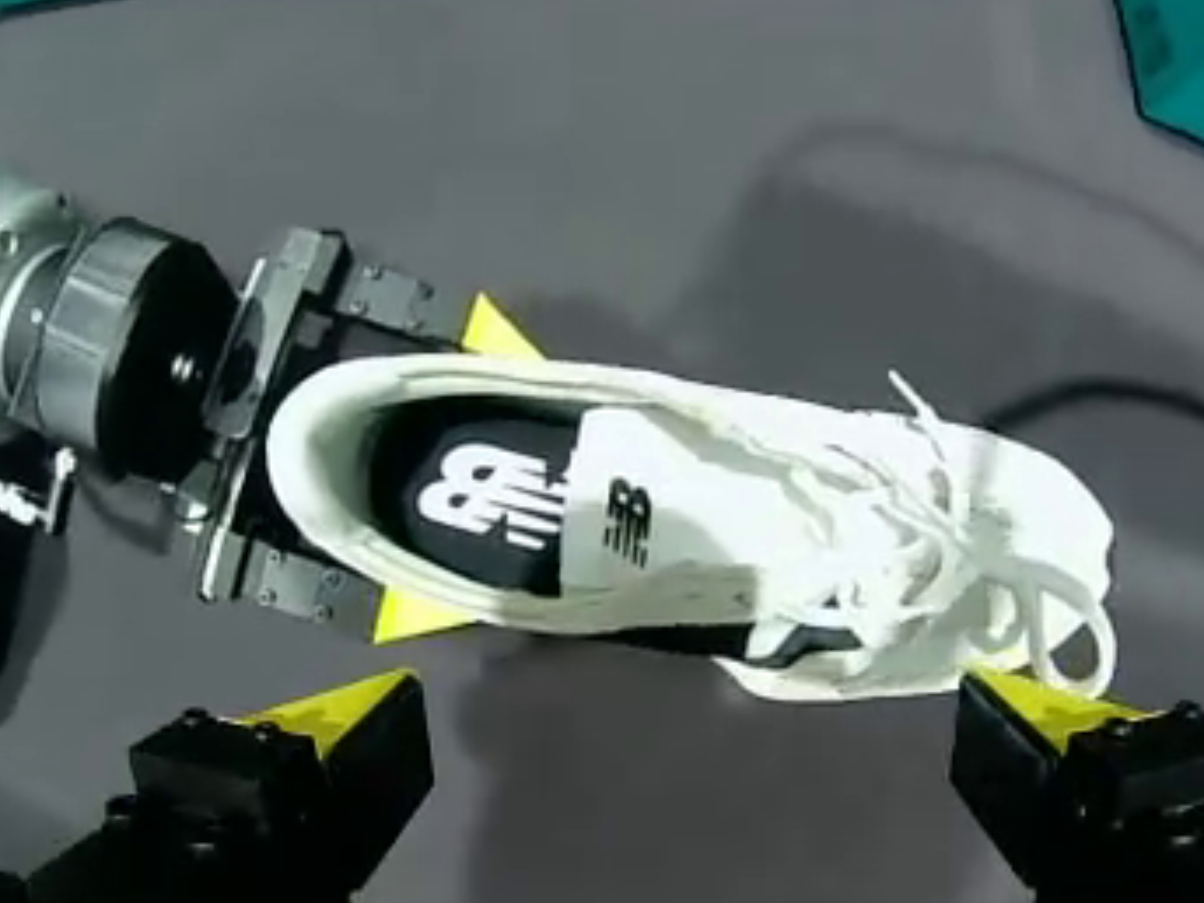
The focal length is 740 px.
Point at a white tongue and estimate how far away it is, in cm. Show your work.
Pixel: (663, 495)
Edges: (568, 501), (781, 486)
Apparent span = sqrt((781 - 568)^2 + (501 - 486)^2) = 214 px
True span ≈ 5.7 cm
Distance = focal length * true span / apparent span = 740 * 5.7 / 214 = 19.7 cm
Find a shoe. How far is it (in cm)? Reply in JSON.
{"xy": [841, 554], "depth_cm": 20.2}
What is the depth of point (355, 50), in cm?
30.7
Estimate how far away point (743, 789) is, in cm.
27.3
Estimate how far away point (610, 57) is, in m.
0.316
